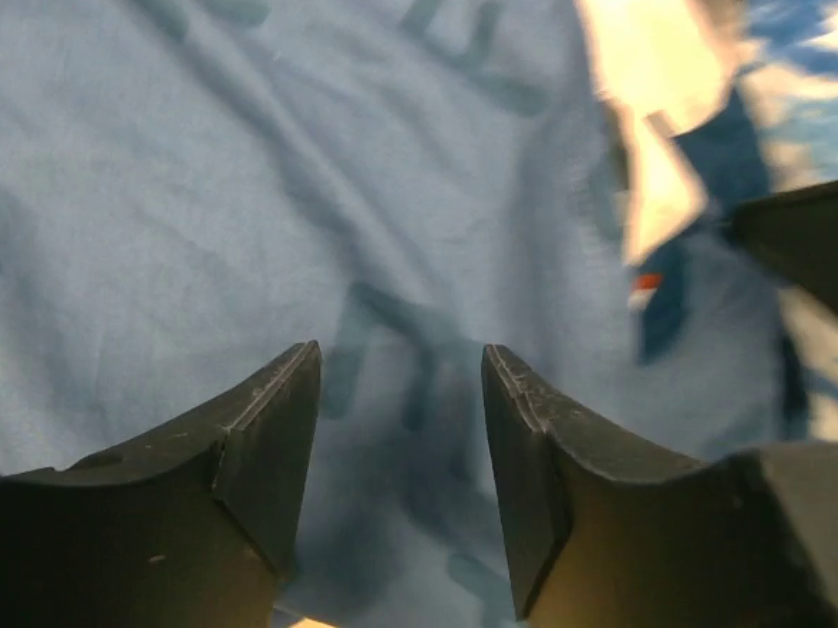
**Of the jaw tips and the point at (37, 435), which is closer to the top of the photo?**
the jaw tips

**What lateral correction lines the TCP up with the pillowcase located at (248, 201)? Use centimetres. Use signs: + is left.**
+4.3

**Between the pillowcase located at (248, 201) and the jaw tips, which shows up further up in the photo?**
the pillowcase located at (248, 201)

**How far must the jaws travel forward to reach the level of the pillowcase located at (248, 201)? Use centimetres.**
3.7

